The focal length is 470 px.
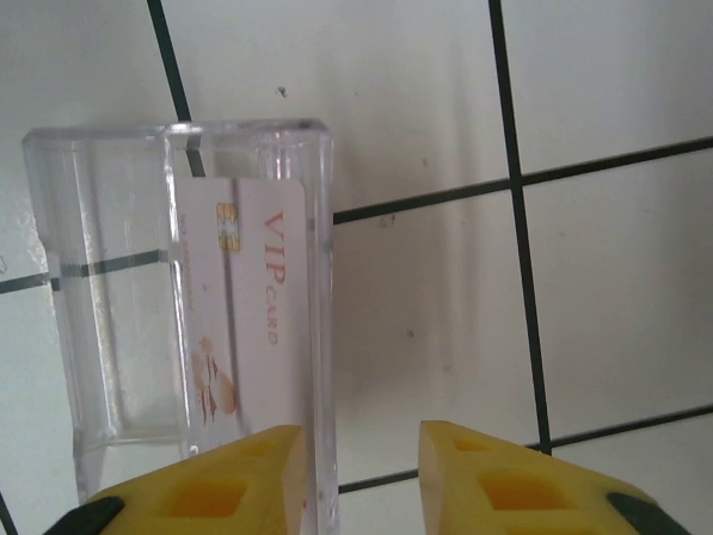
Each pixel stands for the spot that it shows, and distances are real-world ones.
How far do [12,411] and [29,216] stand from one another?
0.069 metres

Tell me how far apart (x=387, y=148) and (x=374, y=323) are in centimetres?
5.8

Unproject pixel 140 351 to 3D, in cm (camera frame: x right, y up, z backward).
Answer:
(-7.3, -2.9, -15.8)

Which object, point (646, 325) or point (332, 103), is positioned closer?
point (332, 103)

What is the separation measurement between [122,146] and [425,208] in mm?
97

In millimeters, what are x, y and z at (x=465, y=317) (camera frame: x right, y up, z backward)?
(38, -17, -164)

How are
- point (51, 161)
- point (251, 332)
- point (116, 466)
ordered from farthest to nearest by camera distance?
point (116, 466) > point (51, 161) > point (251, 332)

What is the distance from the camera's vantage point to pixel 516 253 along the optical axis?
0.161 m

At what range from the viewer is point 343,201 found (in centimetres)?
15.3

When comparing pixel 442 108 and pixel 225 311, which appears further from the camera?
pixel 442 108

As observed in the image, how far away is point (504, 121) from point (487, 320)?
0.219ft

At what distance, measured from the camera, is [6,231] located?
0.483 ft

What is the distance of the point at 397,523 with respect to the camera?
0.180 meters

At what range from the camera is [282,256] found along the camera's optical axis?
3.97 inches

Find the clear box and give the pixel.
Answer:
(112, 280)

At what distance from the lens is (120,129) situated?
143mm

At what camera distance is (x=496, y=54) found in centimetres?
14.7

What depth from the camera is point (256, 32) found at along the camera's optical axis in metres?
0.141
